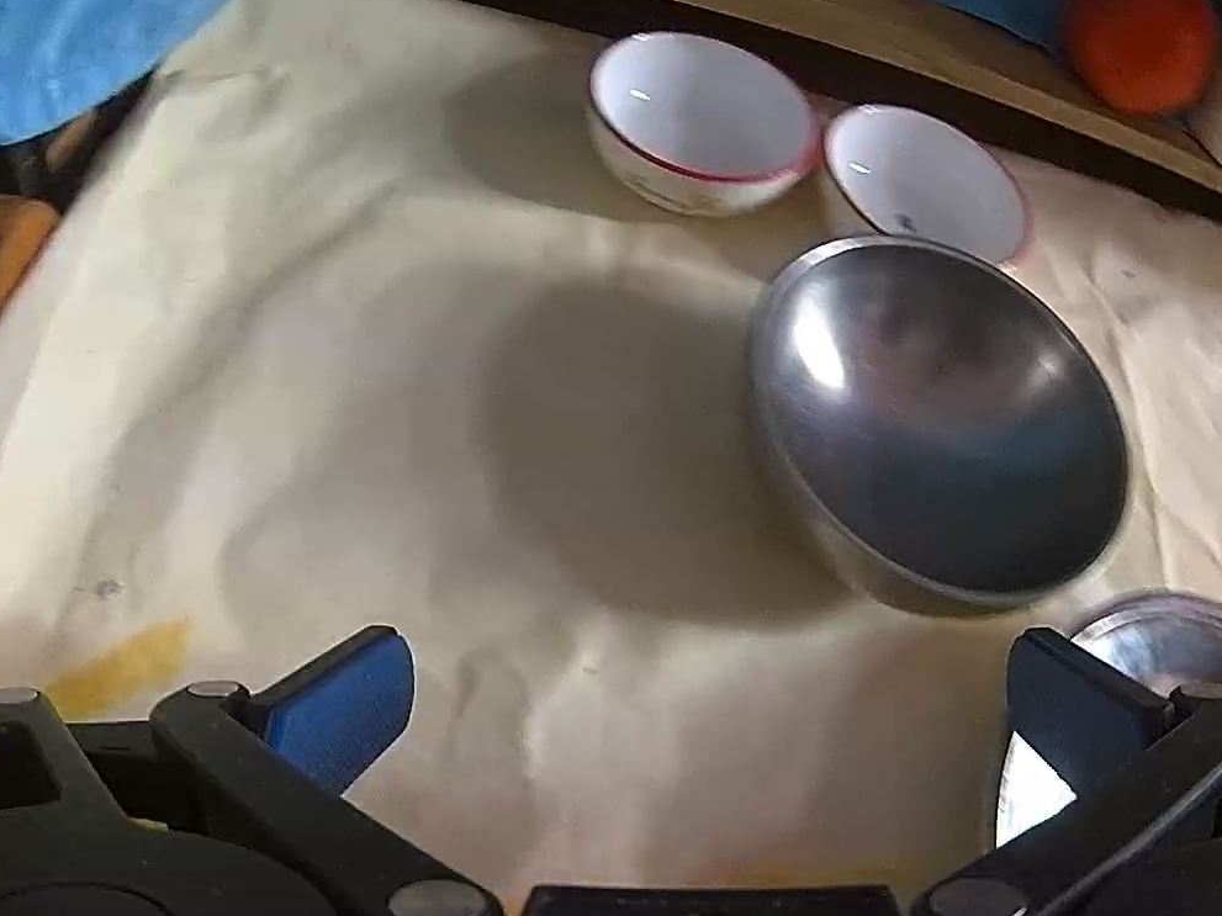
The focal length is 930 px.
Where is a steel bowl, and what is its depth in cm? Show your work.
Position in the image: (942, 438)
Opposite edges: (816, 247), (1046, 592)
Span in the image = √((1046 − 816)² + (592 − 247)²) = 415 px
Physical span ≈ 12.4 cm
Depth = focal length × physical span ÷ span in the image = 930 × 12.4 ÷ 415 = 27.8 cm
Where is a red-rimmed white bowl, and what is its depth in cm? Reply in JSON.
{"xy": [702, 126], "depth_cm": 35.8}
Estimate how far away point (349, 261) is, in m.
0.286
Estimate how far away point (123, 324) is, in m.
0.237
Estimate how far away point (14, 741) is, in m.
0.073
